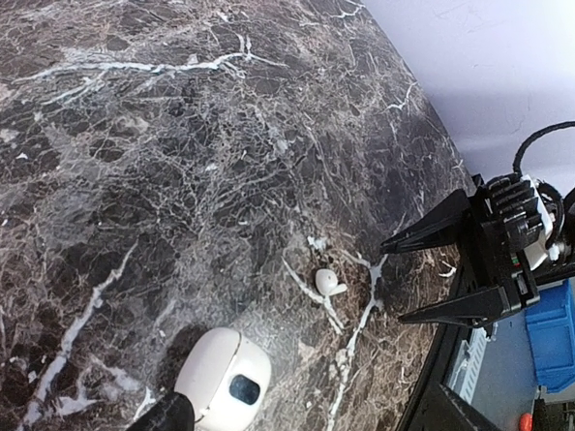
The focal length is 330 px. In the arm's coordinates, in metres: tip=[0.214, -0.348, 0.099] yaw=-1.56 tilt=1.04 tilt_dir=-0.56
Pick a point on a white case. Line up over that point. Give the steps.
White case: at (225, 380)
Spot straight below the gripper: (214, 393)
Offset right in the image ≈ 0.006 m
Offset up in the image ≈ 0.007 m
Image right, in the arm's axes = (cos(yaw), sin(yaw)) = (cos(-1.56), sin(-1.56)) = (0.011, -1.000)
Image up, in the arm's axes = (-sin(yaw), cos(yaw)) = (1.000, 0.011)
Move = offset right × image right + offset up × image up = 0.006 × (0.011, -1.000) + 0.007 × (1.000, 0.011) = (0.007, -0.006) m
New position = tip + move = (0.214, -0.348) + (0.007, -0.006) = (0.221, -0.354) m
Length of the move = √(0.007² + (-0.006)²) = 0.009 m
Lined up before moving (within 0.02 m)? 0.009 < 0.02, so yes
